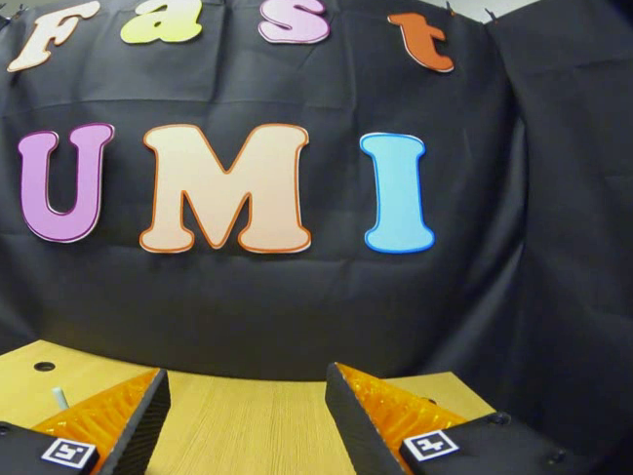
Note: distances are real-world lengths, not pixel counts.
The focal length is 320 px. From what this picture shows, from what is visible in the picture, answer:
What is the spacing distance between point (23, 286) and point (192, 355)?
1.542 ft

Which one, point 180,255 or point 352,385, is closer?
point 352,385

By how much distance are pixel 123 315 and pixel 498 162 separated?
1018mm

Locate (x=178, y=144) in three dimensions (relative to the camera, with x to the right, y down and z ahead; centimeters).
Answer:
(-28.3, -22.6, 58.8)

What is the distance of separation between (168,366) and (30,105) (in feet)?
2.75

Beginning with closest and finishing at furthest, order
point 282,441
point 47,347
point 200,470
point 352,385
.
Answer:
1. point 352,385
2. point 200,470
3. point 282,441
4. point 47,347

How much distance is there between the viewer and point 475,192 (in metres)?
0.70

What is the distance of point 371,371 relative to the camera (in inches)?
26.01

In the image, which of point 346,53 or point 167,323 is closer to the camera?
point 167,323

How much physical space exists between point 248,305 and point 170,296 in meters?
0.17

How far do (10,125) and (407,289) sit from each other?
107.9 centimetres

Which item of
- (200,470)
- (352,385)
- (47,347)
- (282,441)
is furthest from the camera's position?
(47,347)

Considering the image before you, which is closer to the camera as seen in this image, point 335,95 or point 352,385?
point 352,385

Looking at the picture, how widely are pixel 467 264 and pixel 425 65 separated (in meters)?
0.63

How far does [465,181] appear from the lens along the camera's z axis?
69.8cm

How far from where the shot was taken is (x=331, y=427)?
465 millimetres

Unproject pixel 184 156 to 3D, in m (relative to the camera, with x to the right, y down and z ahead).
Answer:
(-0.268, -0.195, 0.590)

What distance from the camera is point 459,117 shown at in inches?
28.50

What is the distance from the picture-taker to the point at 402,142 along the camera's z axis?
26.59 inches

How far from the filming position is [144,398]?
0.304 feet

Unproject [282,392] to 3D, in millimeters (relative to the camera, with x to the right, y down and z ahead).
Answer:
(-55, 369, 582)

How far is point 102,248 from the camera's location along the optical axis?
55.8 centimetres

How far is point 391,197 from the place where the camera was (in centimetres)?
66.0
